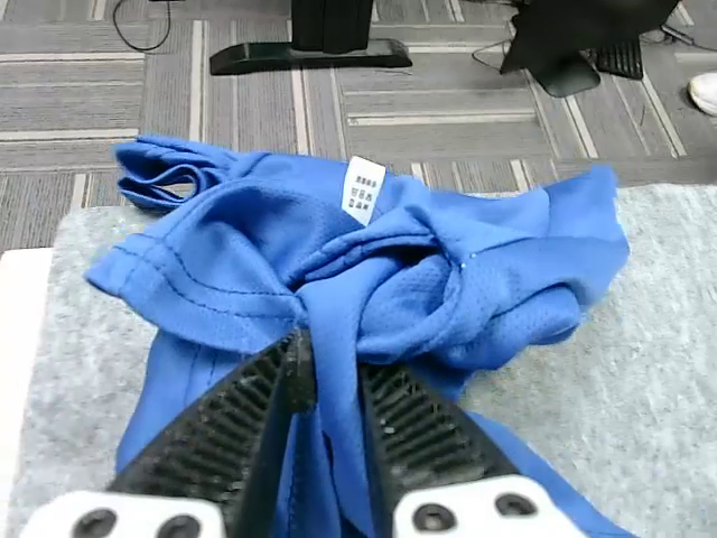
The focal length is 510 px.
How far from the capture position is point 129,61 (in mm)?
1150

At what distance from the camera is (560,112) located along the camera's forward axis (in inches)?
45.19

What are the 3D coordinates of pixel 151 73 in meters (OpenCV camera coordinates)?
(-0.431, -0.421, 1.140)

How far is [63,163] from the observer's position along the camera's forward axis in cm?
103.7

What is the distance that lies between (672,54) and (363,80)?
76.2 cm

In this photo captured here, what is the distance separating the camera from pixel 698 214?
257 mm

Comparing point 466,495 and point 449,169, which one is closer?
point 466,495

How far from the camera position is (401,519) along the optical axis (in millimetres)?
73

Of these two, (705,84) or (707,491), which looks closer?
(707,491)

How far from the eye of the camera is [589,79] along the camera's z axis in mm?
1189

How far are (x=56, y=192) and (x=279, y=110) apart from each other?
0.479 meters

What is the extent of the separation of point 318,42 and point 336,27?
2.05 inches

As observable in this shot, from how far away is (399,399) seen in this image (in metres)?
0.101

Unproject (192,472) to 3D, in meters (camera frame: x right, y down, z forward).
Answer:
(-0.025, 0.035, 0.084)

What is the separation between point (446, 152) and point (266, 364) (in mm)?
1038

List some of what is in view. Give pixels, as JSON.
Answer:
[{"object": "crumpled blue mesh shirt", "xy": [471, 280]}]

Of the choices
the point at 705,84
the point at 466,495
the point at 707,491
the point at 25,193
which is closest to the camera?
the point at 466,495

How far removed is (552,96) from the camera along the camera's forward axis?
116.4cm
